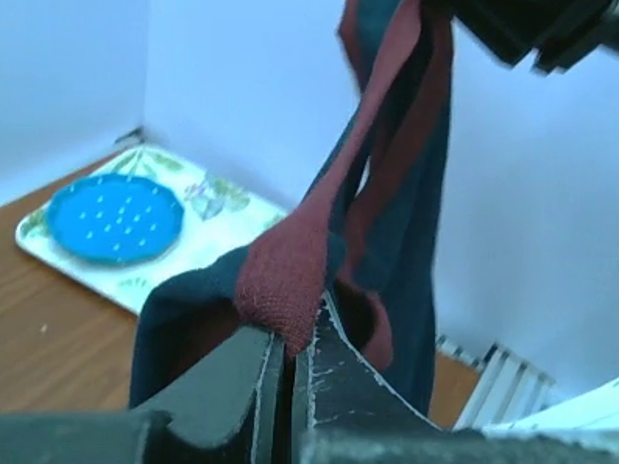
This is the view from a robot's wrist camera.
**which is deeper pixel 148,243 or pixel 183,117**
Pixel 183,117.

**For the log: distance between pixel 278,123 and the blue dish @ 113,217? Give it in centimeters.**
Approximately 29.0 centimetres.

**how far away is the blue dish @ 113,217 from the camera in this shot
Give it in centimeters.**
Approximately 92.4 centimetres.

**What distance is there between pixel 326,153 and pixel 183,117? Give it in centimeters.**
Approximately 30.2 centimetres.

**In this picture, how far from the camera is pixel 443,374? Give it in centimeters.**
Approximately 86.5 centimetres.

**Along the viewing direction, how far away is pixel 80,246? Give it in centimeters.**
Approximately 86.2 centimetres.

